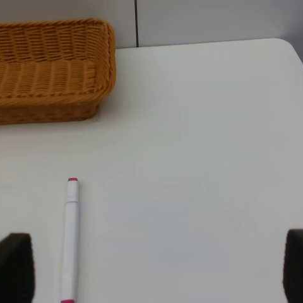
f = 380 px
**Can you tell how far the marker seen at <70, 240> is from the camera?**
406 mm

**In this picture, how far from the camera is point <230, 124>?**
539 mm

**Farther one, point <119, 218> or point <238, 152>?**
point <238, 152>

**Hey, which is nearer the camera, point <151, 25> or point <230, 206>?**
point <230, 206>

